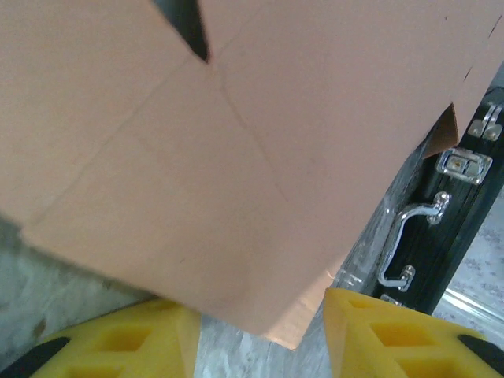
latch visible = Yes
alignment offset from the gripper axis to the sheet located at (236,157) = Left: 0.01 m, up: 0.04 m
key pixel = Not in frame
